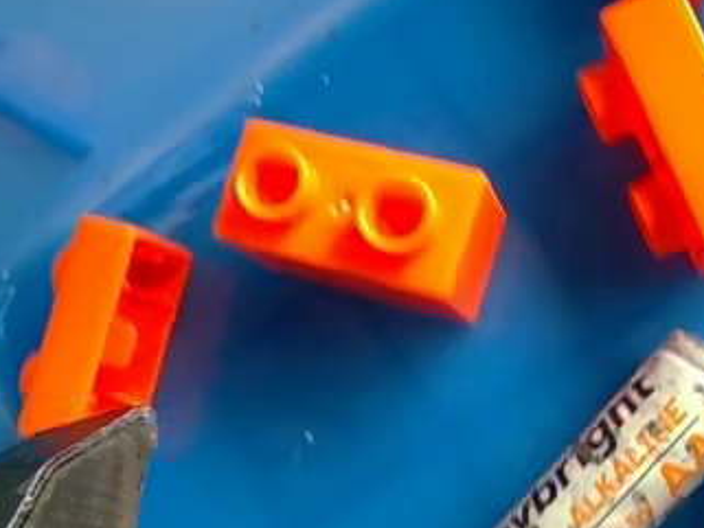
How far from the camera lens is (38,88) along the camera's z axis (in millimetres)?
126

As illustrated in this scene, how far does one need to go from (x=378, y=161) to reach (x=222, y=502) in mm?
54

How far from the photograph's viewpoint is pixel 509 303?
0.384ft

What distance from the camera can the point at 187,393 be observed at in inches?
4.97

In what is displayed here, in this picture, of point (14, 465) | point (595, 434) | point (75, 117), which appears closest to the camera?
point (14, 465)

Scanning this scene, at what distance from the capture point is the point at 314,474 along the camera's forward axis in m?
0.119

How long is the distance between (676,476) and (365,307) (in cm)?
4.8

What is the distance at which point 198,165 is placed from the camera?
135mm

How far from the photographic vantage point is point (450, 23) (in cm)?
12.8

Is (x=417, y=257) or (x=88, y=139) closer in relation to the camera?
(x=417, y=257)

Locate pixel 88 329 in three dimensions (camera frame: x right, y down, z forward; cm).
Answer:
(-3.4, 0.9, 11.4)

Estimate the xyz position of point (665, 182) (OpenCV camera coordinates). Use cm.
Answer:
(3.7, -1.0, 10.3)

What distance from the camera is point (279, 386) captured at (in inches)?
4.85

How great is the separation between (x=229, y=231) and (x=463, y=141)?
0.121 ft

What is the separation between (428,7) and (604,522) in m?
0.076

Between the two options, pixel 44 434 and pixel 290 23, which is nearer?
pixel 44 434

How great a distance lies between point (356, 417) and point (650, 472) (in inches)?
1.61

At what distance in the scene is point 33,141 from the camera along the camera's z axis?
0.131 meters

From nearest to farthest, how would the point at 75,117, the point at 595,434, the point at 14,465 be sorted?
the point at 14,465 → the point at 595,434 → the point at 75,117

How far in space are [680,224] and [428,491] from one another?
47mm

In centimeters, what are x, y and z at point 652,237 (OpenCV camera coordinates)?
(3.8, -0.3, 10.9)

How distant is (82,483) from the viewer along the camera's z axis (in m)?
0.079
